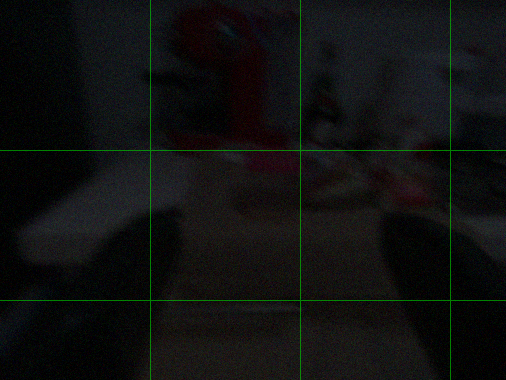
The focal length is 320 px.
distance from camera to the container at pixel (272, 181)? 35.5 cm
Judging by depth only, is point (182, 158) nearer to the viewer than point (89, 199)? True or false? false
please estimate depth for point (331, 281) 35.7 cm
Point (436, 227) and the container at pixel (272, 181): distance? 27.9 cm
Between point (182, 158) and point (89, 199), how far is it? 22.4 cm
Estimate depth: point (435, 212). 40.6 cm
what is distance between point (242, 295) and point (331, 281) 9.9 cm
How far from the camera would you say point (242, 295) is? 35.9 cm
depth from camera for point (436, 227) 7.8 cm
